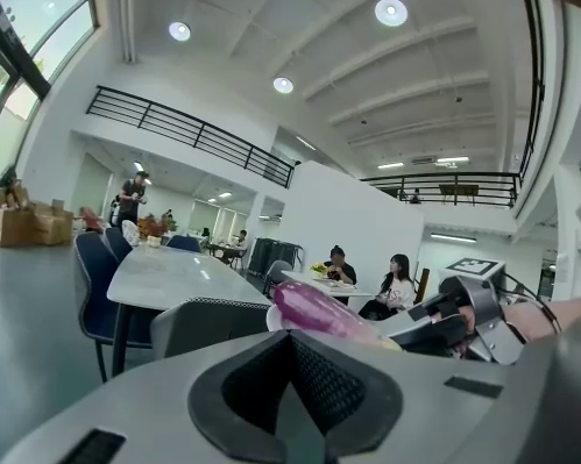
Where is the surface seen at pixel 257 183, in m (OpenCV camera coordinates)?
(-0.961, -1.465, 5.134)

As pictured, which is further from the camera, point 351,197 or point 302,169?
point 302,169

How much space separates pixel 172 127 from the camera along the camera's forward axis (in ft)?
12.356

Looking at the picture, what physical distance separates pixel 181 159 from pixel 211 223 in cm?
452.9

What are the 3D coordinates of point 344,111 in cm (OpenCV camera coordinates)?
(203.1, -463.0, 593.8)

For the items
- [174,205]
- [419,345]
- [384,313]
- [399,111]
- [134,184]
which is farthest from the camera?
[174,205]

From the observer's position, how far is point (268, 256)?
14.248 feet

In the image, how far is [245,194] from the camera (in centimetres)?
574.1

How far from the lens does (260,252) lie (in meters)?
4.526

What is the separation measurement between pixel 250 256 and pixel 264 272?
37.95 inches

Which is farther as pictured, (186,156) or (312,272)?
(186,156)

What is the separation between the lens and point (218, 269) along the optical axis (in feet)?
3.774

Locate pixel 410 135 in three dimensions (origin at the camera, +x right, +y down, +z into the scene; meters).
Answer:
(4.599, -3.792, 5.682)

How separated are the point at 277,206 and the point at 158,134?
13.874 feet

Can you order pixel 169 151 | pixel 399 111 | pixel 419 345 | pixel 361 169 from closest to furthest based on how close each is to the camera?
pixel 419 345 → pixel 169 151 → pixel 399 111 → pixel 361 169

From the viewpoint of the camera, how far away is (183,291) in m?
0.598

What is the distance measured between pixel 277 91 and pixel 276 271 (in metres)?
6.212

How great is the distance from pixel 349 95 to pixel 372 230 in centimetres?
513.1

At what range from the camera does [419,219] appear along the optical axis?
257.4cm

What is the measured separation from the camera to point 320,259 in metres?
3.908

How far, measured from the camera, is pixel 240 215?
8292 mm

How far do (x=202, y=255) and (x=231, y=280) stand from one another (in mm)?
713
